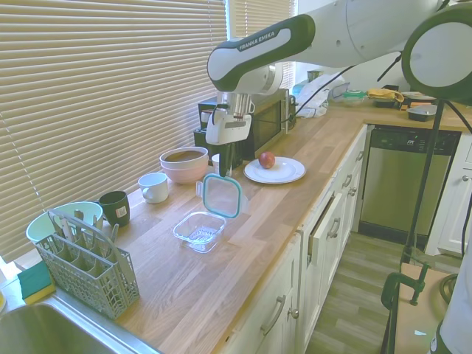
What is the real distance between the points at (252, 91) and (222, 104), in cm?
10.8
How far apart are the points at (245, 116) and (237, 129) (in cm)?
4.5
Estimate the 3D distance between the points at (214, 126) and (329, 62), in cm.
29.5
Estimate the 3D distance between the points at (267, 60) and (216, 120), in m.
0.212
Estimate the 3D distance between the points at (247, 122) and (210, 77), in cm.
24.2
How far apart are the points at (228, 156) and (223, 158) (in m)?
0.017
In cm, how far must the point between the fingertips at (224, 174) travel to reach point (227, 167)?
2.8
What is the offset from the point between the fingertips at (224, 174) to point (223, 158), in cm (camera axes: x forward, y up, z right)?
-2.5, 4.2, -0.3
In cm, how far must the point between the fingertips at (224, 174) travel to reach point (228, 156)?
5.7
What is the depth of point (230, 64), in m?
0.578
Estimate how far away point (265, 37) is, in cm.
51.9
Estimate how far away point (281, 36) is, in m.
0.499
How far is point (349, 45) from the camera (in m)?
0.461
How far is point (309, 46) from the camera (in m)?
0.482
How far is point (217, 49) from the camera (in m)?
0.602
